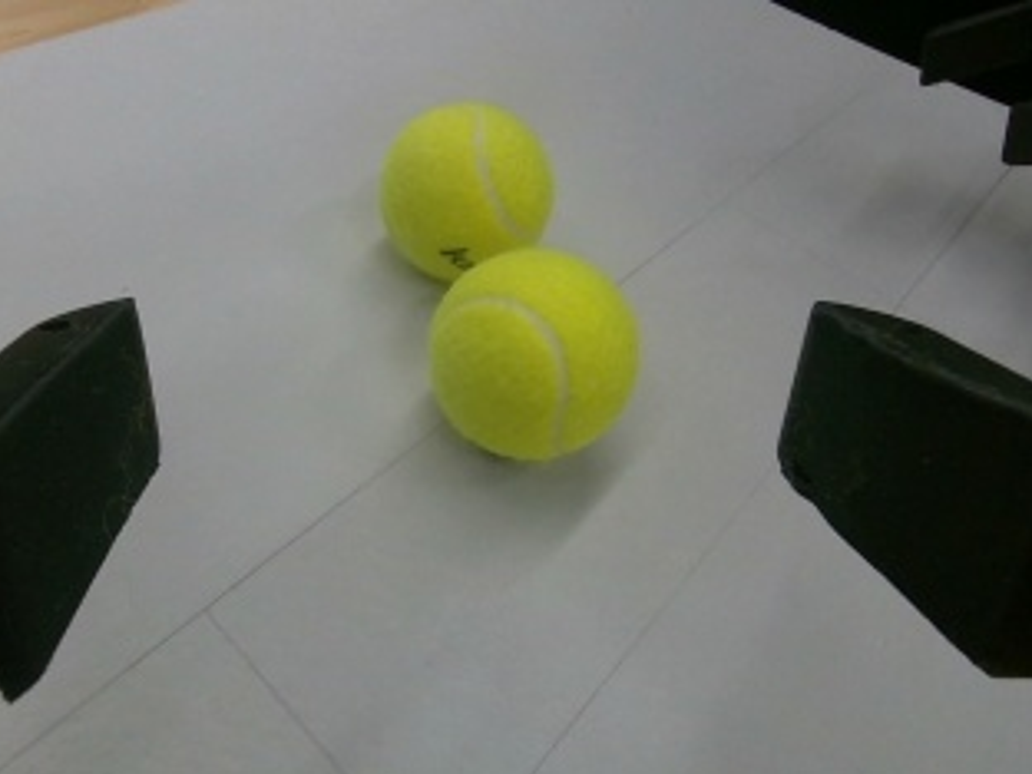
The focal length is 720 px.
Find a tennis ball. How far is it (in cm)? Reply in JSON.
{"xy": [534, 332], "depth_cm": 20.0}
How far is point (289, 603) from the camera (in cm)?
20.4
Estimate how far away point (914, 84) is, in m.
0.464
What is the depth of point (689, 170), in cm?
36.7
